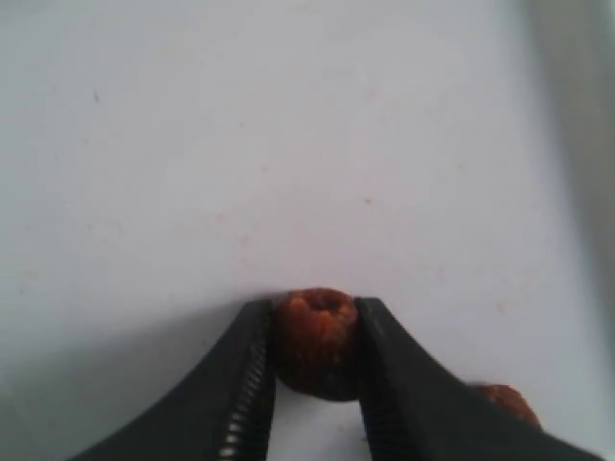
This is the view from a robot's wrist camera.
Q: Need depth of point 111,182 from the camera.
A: 11.5 centimeters
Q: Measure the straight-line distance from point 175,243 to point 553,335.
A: 10.1 centimeters
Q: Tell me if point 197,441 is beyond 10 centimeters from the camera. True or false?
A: False
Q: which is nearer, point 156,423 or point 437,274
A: Point 156,423
